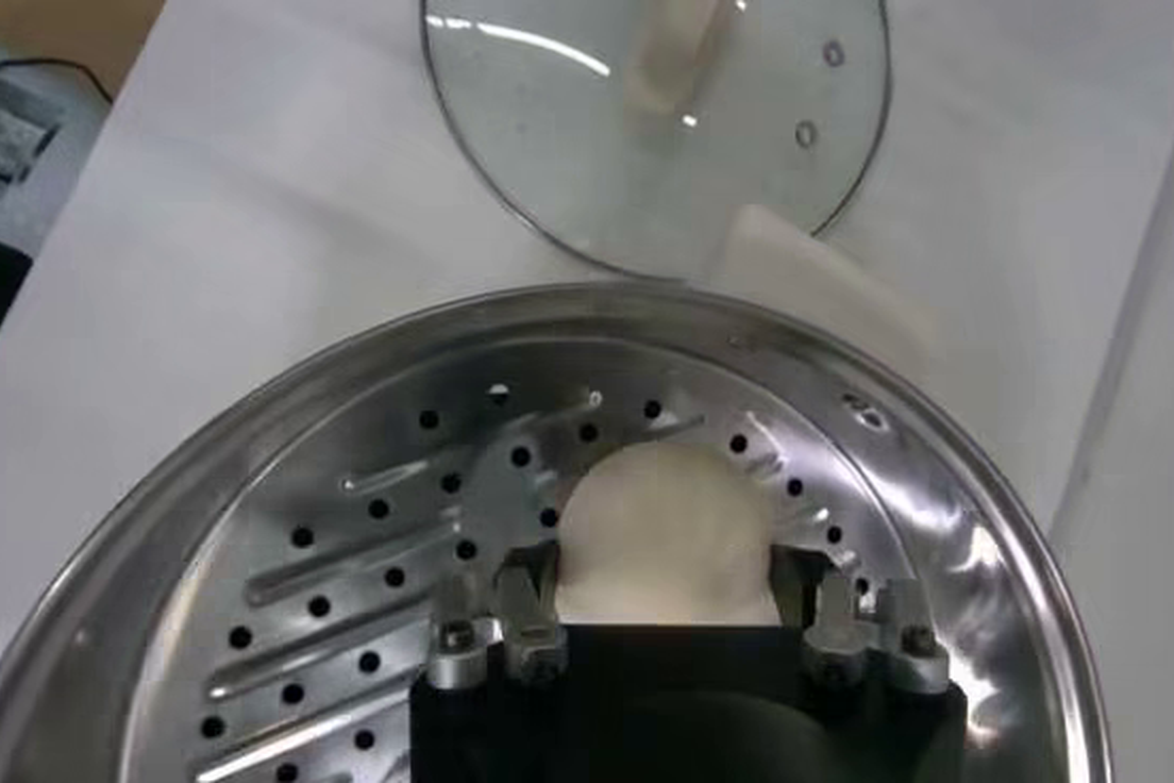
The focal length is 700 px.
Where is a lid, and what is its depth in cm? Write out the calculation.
Pixel: (645, 115)
Endpoints: (458, 139), (877, 139)
Span in pixels = 877 - 458 = 419 px
Real span: about 25.3 cm
Distance = focal length * real span / span in pixels = 700 * 25.3 / 419 = 42.3 cm
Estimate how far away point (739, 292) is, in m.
0.207
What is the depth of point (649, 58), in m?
0.368
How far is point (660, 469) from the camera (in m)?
0.232
